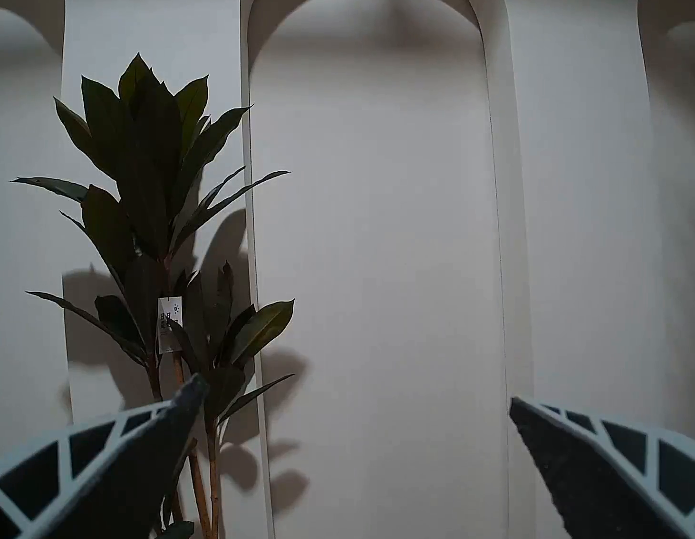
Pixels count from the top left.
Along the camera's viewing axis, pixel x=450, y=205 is 58.4 in out.
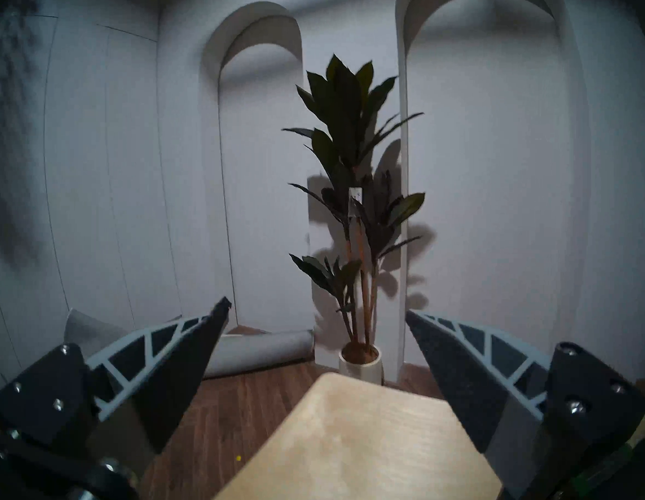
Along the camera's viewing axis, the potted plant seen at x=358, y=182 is 48.1 in out.
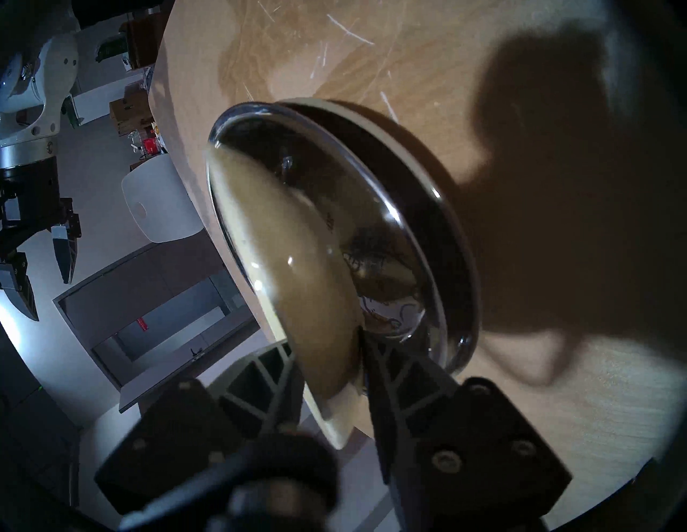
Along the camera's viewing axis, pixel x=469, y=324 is 4.2 in out.
